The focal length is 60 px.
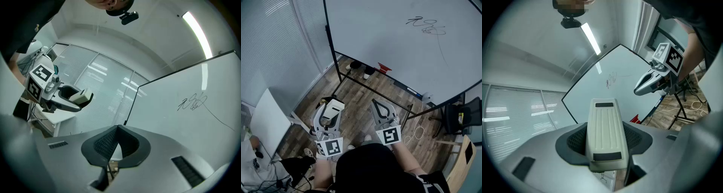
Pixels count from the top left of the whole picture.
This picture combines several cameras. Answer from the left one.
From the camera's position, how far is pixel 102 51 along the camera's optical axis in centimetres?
116.1

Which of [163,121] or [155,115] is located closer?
[163,121]

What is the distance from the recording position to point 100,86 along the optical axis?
103.6 cm

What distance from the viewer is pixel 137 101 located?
2.457ft

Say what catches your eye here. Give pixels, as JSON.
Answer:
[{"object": "scribbles", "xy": [193, 102]}]

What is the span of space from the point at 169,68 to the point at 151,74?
0.804 m

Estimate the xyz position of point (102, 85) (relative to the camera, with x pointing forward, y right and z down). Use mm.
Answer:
(1046, -326, -177)

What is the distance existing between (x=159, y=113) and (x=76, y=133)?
4.539 feet

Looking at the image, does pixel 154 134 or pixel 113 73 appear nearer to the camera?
pixel 154 134

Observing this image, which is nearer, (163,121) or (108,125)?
(163,121)

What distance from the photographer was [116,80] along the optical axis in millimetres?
1127

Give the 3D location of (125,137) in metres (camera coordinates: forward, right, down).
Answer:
(0.074, 0.009, 0.065)

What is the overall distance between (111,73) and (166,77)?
0.953 metres

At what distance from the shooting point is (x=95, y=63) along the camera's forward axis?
41.34 inches

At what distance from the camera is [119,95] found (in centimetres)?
111.1

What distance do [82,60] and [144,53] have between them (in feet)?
5.760

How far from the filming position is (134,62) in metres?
1.340

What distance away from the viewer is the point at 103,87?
1049 millimetres
